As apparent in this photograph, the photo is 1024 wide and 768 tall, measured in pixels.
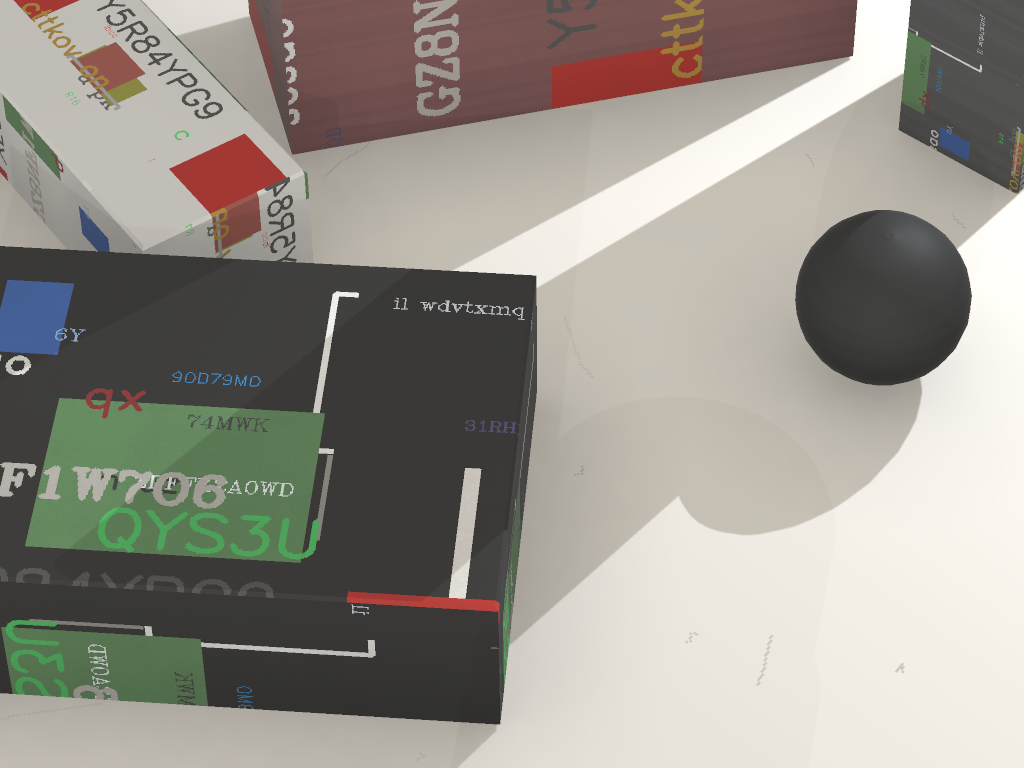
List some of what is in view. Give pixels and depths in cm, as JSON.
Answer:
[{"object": "ball", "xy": [883, 297], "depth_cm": 86.5}]

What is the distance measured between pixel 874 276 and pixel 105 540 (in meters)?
0.196

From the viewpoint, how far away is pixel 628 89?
966mm

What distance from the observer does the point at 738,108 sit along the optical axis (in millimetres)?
965

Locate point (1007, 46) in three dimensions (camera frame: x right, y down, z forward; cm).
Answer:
(12.4, -8.5, 91.1)

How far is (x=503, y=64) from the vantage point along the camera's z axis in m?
0.949

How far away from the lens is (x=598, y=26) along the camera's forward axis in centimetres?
94.7

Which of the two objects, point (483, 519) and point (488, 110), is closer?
point (483, 519)

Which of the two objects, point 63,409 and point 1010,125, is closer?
point 63,409

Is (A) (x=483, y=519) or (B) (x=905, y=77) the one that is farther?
(B) (x=905, y=77)

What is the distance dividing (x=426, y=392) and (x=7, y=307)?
0.103 metres

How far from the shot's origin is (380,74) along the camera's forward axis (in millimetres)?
941

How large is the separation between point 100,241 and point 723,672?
19.5cm

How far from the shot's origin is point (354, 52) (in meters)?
0.933

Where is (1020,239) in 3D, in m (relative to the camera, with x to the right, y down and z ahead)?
(0.130, -0.037, 0.931)

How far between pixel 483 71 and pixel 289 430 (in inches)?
6.14

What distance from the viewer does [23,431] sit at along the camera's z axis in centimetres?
83.1

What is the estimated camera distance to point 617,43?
95.3 cm
